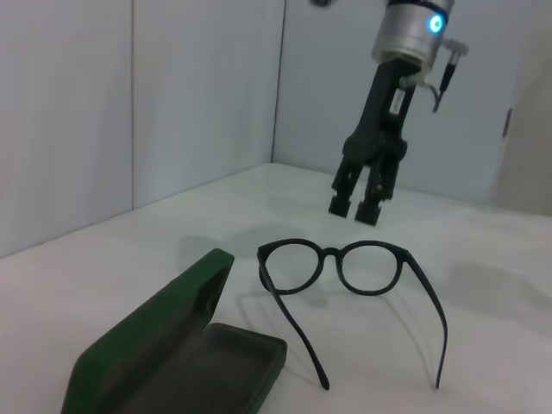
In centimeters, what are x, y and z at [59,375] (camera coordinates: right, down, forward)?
(-14.1, 11.2, 35.7)

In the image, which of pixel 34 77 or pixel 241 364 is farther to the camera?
pixel 34 77

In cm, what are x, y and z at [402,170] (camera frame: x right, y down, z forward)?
(22.3, -6.6, 88.9)

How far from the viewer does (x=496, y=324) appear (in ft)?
1.545

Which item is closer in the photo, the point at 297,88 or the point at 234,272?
the point at 234,272

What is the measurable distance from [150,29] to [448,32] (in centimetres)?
45.4

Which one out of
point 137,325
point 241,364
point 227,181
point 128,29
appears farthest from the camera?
point 227,181

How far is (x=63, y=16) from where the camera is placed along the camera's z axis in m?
0.506

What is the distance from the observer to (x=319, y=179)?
2.944 ft

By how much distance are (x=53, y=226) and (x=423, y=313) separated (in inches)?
15.04

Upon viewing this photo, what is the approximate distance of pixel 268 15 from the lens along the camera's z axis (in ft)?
2.816

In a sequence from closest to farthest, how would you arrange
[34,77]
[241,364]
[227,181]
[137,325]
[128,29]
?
[137,325], [241,364], [34,77], [128,29], [227,181]

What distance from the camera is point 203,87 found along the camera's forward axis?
0.738 m

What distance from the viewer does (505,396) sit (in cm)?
37.4

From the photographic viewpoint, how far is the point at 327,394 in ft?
1.181

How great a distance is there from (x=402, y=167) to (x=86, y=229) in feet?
1.733

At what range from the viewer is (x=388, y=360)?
1.326ft

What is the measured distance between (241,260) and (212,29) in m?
0.350

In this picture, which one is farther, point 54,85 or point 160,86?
point 160,86

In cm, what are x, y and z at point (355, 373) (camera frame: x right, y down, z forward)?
(6.2, 12.0, 38.5)

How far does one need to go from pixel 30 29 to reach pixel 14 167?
0.416 feet

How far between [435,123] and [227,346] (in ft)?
1.951

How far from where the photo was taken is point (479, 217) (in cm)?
76.8
